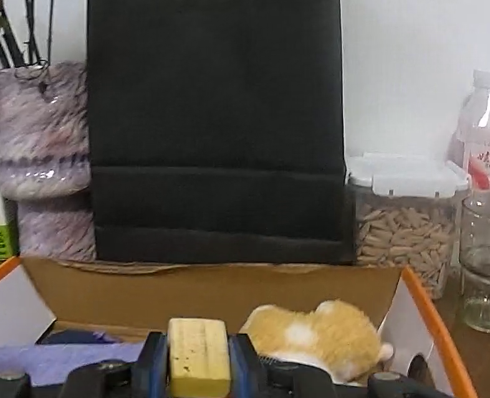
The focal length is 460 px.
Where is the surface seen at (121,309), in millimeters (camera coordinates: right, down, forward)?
(-105, 94, 379)

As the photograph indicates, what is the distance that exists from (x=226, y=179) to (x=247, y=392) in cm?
35.7

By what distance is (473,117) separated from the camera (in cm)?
44.8

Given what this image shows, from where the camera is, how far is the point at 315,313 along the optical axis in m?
0.313

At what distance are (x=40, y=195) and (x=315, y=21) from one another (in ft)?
1.100

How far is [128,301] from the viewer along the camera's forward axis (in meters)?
0.376

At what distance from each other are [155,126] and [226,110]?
74 millimetres

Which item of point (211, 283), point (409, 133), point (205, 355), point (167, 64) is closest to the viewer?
point (205, 355)

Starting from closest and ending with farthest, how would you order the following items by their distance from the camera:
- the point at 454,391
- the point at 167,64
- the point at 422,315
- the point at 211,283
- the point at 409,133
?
1. the point at 454,391
2. the point at 422,315
3. the point at 211,283
4. the point at 167,64
5. the point at 409,133

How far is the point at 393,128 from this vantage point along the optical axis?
0.509 meters

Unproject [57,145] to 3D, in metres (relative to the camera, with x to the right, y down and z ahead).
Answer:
(-0.201, -0.060, 0.469)

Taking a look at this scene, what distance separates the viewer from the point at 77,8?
0.535 metres

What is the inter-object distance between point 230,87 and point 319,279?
0.193m

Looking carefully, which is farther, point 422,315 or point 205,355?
point 422,315

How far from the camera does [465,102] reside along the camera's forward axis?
0.483 metres

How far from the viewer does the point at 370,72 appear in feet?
1.632

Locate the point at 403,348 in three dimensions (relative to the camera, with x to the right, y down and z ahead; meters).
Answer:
(0.114, 0.103, 0.303)

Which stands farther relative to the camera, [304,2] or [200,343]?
[304,2]

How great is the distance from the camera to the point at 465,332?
1.254ft

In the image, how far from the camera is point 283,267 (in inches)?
14.01

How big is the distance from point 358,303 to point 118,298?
0.199 m

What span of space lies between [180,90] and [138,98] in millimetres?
45

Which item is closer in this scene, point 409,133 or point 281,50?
point 281,50
